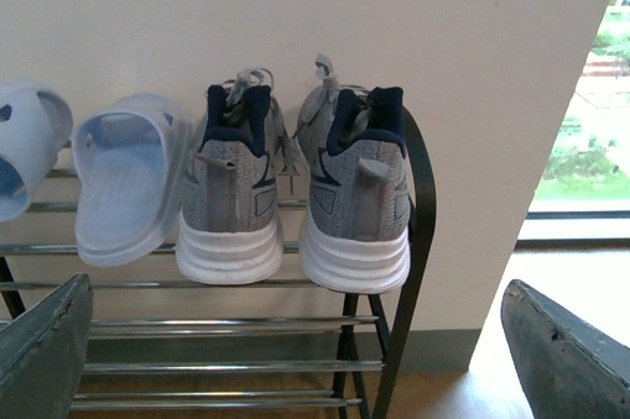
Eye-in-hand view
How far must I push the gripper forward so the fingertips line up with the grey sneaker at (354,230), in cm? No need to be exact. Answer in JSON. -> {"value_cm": 18}
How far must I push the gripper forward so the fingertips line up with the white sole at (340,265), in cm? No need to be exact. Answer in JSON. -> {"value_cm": 18}
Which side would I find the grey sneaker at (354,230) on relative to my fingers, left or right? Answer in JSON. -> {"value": "right"}
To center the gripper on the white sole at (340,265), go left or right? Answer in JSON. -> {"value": "right"}
